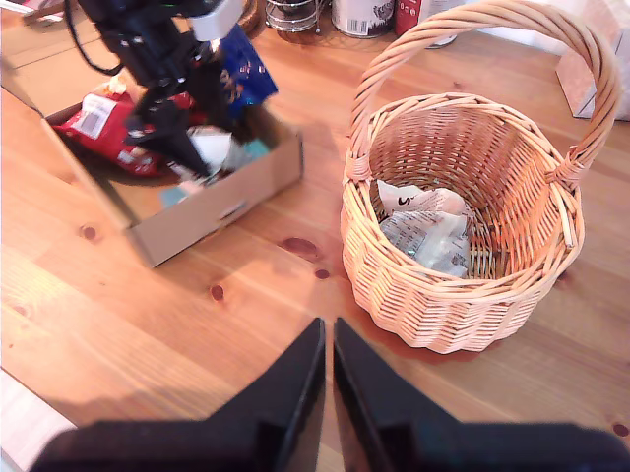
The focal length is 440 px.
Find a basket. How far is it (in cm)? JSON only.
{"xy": [463, 295], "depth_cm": 29.5}
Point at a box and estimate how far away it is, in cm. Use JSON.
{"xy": [212, 202], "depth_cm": 42.5}
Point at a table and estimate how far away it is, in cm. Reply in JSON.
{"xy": [149, 324], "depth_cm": 40.7}
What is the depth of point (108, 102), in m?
0.466
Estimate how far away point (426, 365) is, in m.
0.384
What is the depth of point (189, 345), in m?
0.395
